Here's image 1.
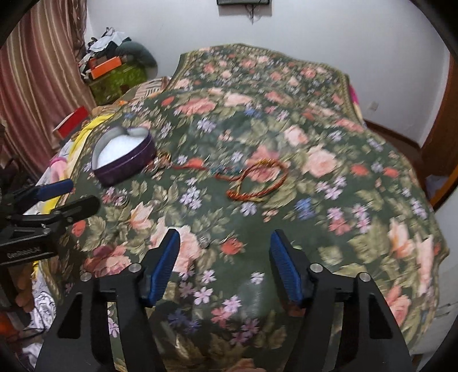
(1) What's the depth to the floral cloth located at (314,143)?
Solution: Its depth is about 20.8 cm.
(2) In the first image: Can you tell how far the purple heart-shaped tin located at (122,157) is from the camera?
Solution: It's roughly 19.6 cm from the lens.
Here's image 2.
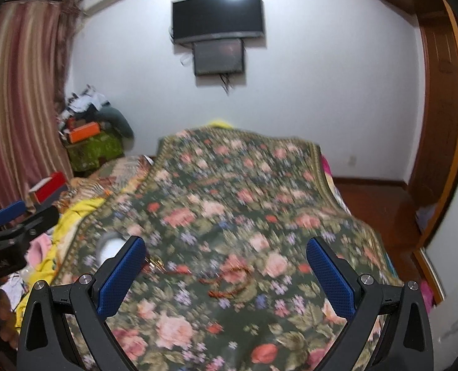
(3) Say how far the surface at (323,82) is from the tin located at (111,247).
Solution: ~169.5 cm
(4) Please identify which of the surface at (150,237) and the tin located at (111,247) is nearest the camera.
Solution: The nearer one is the tin located at (111,247).
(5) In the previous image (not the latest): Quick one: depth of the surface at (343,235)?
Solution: I'd estimate 10.3 cm.
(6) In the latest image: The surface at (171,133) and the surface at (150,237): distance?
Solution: I get 147.8 cm.
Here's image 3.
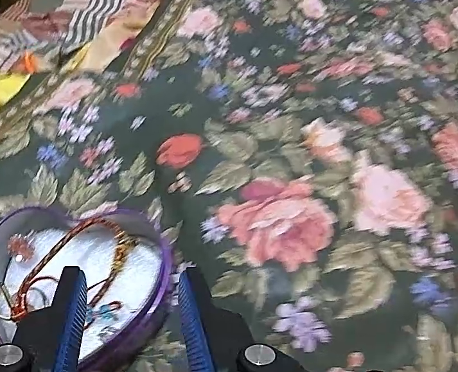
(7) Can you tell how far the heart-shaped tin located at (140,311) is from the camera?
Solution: The depth is 17.1 cm.
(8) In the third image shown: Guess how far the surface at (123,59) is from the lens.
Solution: Approximately 47.4 cm.
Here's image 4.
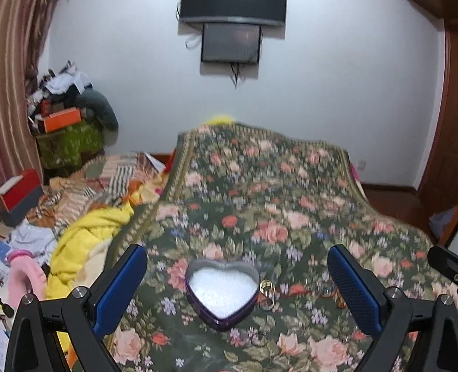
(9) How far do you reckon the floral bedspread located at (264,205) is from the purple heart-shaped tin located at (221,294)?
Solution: Somewhere around 22.8 cm.
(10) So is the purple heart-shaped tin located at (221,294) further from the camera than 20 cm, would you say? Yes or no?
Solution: yes
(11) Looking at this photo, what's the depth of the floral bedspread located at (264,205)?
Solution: I'd say 44.0 cm.
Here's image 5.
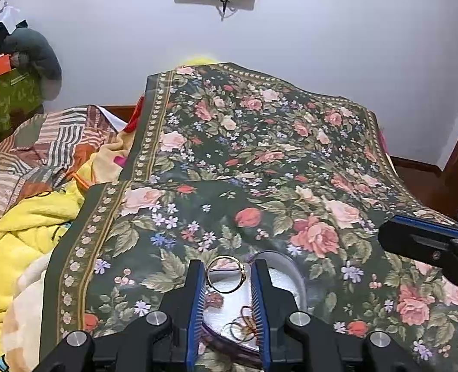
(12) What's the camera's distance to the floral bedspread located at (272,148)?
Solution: 55.6 cm from the camera.
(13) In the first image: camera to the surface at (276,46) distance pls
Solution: Looks like 102.4 cm.
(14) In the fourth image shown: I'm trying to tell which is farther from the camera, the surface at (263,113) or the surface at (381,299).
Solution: The surface at (263,113) is farther.
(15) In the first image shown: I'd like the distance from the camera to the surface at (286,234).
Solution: Roughly 13.3 cm.
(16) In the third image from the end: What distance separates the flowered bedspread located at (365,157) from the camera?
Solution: Looks like 25.1 cm.
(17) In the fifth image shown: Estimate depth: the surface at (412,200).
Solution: It's about 57.5 cm away.
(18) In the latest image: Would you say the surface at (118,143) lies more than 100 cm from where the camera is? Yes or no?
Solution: no
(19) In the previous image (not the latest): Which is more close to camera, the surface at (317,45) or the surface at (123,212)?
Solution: the surface at (123,212)
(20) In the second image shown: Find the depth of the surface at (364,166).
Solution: About 157.0 cm.
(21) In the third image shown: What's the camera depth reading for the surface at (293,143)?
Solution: Estimated at 24.9 cm.
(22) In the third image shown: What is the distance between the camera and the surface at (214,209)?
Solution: 22.1 cm or so.
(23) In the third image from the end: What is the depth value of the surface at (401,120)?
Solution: The surface at (401,120) sits about 32.2 cm away.
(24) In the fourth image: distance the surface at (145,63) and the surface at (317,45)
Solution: About 128.6 cm apart.
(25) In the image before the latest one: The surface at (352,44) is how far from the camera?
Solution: It's roughly 120.6 cm from the lens.
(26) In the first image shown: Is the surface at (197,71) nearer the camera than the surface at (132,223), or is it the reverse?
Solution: The surface at (132,223), by the look of it.
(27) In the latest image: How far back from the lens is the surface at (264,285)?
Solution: About 9.6 cm.
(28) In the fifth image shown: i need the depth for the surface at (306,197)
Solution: 33.1 cm, roughly.
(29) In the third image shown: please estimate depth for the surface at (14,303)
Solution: Somewhere near 16.7 cm.
